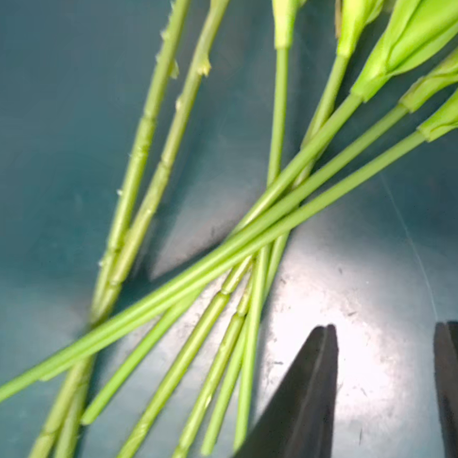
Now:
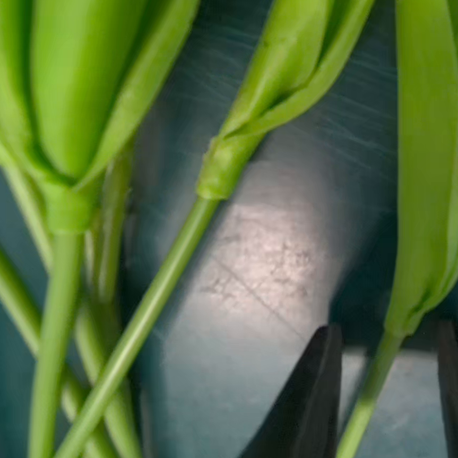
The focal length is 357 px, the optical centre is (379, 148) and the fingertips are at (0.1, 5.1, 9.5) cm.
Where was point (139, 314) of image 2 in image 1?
[325, 173]
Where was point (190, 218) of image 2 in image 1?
[386, 115]
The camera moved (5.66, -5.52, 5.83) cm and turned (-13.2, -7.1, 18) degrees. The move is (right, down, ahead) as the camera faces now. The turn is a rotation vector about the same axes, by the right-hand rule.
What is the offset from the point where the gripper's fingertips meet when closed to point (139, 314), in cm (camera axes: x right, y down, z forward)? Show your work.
In image 1: (325, 173)
Lens distortion: small
With the camera's turn undone = (325, 173) rotated by (13.2, 7.1, -18) degrees = (366, 100)
Parallax in x = 366 - 139 = 227 px
Pixels from centre = 366 - 379 = -13 px
Depth = (focal length × move right - pixels from centre × move ahead) / parallax = (357 × 5.66 - (-13) × 5.83) / 227 = (2020.62 - (-75.79)) / 227 = 2096.41 / 227 = 9.2 cm
Right of the camera ≈ -6.2 cm
Down from the camera ≈ 4.0 cm
From the fingertips = (right, down, depth) - fingertips = (-6.2, 4.0, 9.2) - (0.1, 5.1, 9.5) = (-6.3, -1.1, -0.3) cm
Would closing now pinch that exact spot? no
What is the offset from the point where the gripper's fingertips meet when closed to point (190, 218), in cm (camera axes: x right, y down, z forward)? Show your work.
In image 1: (386, 115)
Lens distortion: small
With the camera's turn undone = (386, 115) rotated by (13.2, 7.1, -18) degrees = (407, 22)
Parallax in x = 407 - 190 = 217 px
Pixels from centre = 407 - 379 = 28 px
Depth = (focal length × move right - pixels from centre × move ahead) / parallax = (357 × 5.66 - 28 × 5.83) / 217 = (2020.62 - 163.24) / 217 = 1857.38 / 217 = 8.6 cm
Right of the camera = (x - centre x) × depth / focal length = (190 - 379) × 8.6 / 357 = -4.6 cm
Down from the camera = (y - centre y) × depth / focal length = (218 - 148) × 8.6 / 357 = 1.7 cm
From the fingertips = (right, down, depth) - fingertips = (-4.6, 1.7, 8.6) - (0.1, 5.1, 9.5) = (-4.7, -3.4, -0.9) cm
Would closing now pinch that exact spot? no
